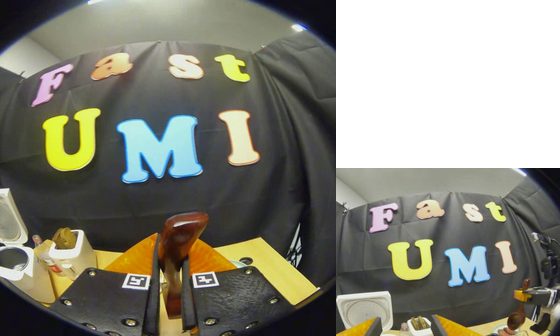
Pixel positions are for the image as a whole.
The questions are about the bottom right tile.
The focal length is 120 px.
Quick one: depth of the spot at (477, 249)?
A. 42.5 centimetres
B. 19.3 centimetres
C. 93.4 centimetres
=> C
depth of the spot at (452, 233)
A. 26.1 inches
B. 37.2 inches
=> B
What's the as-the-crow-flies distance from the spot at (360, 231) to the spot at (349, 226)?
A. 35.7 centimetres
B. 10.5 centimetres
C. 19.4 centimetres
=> C
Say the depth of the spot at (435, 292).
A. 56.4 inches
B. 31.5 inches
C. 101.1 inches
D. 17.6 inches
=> B
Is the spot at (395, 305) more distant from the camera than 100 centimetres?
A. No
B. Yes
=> A
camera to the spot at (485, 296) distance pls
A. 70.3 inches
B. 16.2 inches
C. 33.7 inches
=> C
